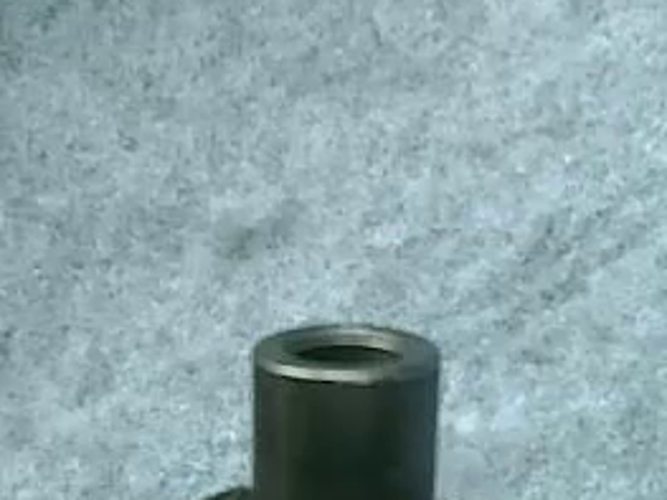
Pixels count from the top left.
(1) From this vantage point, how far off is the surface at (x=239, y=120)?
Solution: 215 mm
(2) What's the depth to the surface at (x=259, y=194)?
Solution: 209 mm
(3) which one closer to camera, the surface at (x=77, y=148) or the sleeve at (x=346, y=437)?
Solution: the sleeve at (x=346, y=437)
